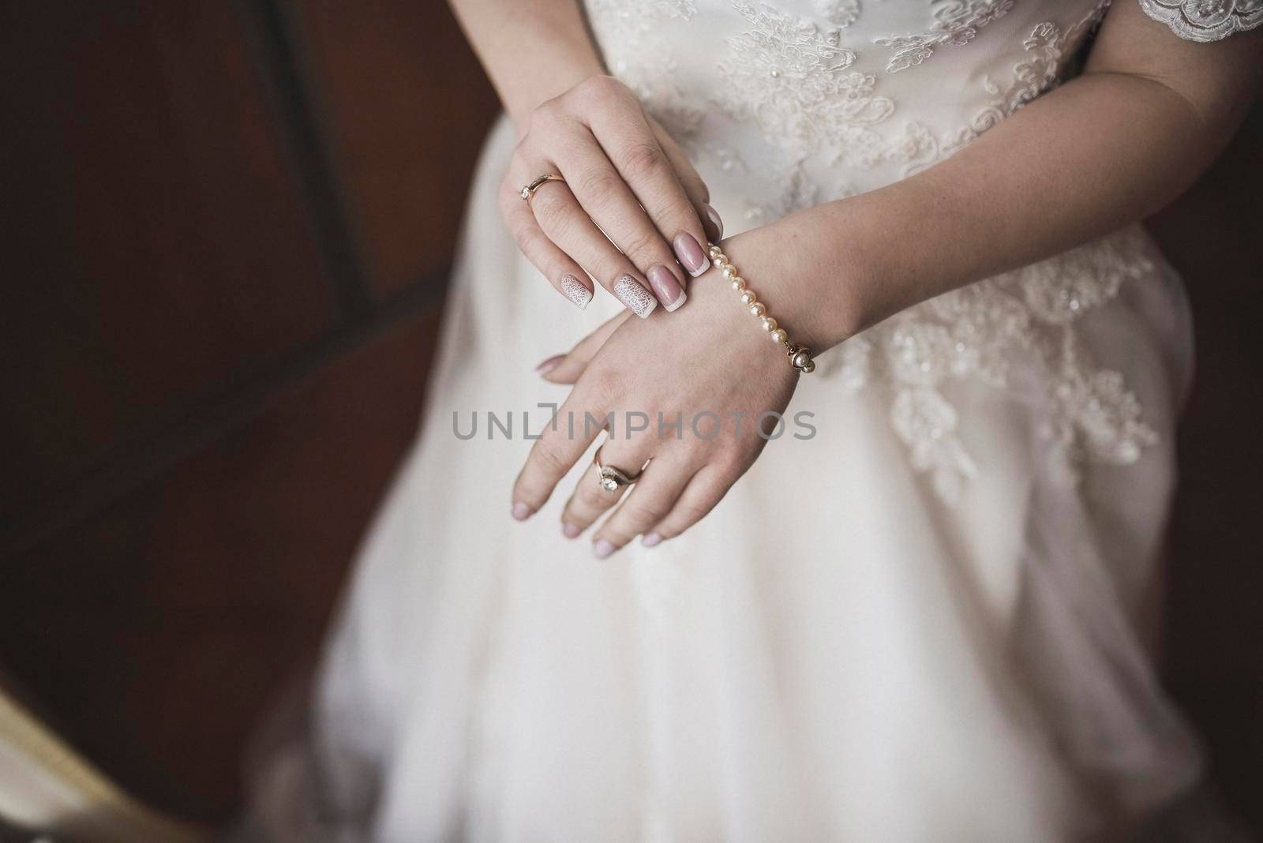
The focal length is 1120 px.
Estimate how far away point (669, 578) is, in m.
0.548
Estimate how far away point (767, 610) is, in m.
0.557
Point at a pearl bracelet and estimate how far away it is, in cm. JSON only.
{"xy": [762, 313], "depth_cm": 43.2}
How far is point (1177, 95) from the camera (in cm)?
46.4
